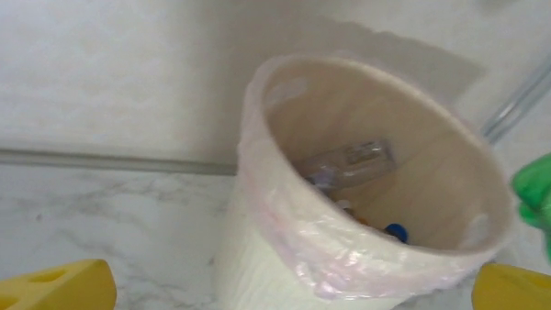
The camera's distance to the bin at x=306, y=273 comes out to two hundred eighty-seven millimetres.
